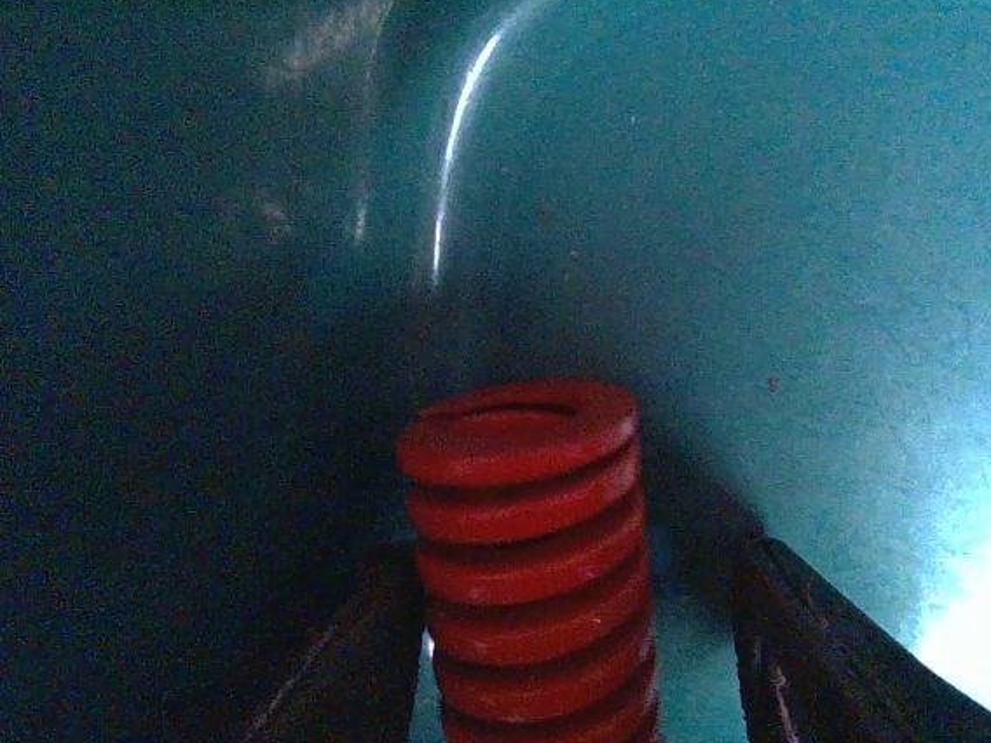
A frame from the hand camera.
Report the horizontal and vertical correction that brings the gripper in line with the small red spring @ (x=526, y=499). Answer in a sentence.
You point straight at the small red spring after moving 5mm to the left and 23mm up.
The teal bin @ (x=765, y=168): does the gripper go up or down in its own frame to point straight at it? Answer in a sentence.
For pointing at the teal bin @ (x=765, y=168), the required vertical shift in the gripper's own frame is up.
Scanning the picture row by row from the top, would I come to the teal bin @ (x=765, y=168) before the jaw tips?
Yes.
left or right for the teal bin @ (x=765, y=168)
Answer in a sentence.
Compared with the jaws, the teal bin is off to the right.
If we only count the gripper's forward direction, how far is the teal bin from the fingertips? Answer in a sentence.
The remaining forward travel before the fingers are even with the teal bin is 13mm.
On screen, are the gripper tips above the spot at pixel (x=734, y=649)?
Yes.
